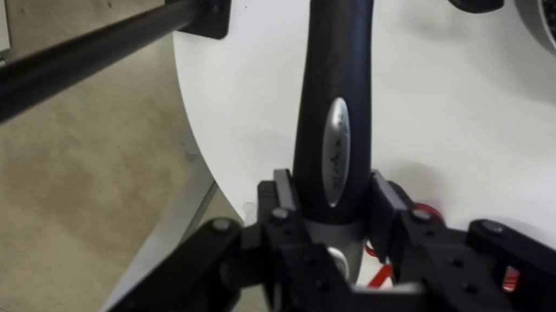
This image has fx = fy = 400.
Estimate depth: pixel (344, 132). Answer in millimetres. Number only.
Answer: 146
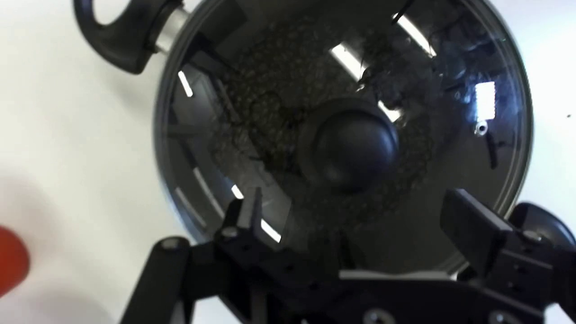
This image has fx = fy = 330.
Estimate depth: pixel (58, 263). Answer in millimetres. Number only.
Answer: 351
